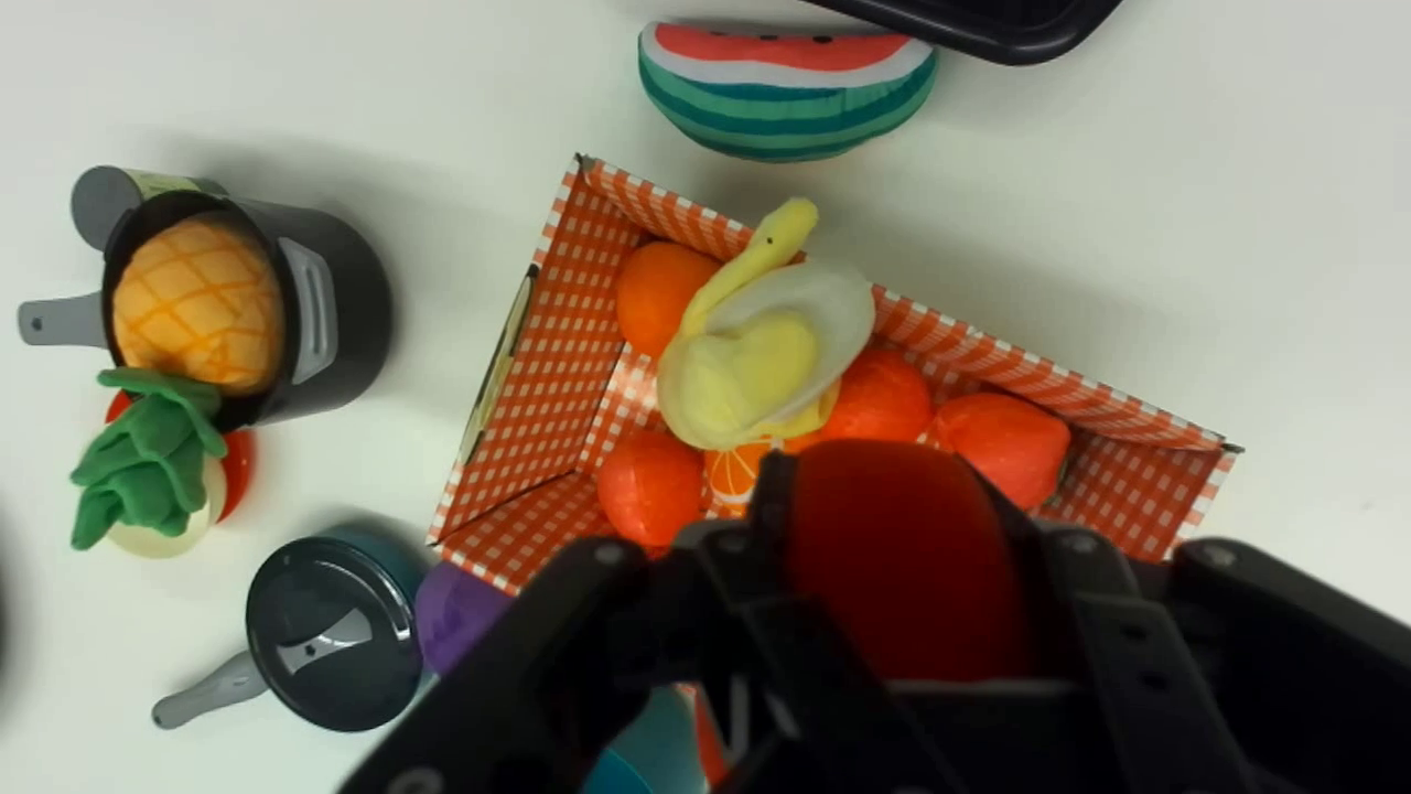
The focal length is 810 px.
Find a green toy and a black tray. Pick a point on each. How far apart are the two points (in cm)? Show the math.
Green toy: at (135, 475), depth ≈ 33.6 cm
Black tray: at (1006, 31), depth ≈ 33.9 cm
Offset in the image plane ≈ 40.8 cm
Depth offset = 33.9 - 33.6 = 0.3 cm
Distance = sqrt(offset in the image plane^2 + depth offset^2) = sqrt(40.8^2 + 0.3^2) = 40.8 cm
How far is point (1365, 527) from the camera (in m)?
0.362
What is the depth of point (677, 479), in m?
0.382
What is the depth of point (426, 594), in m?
0.410
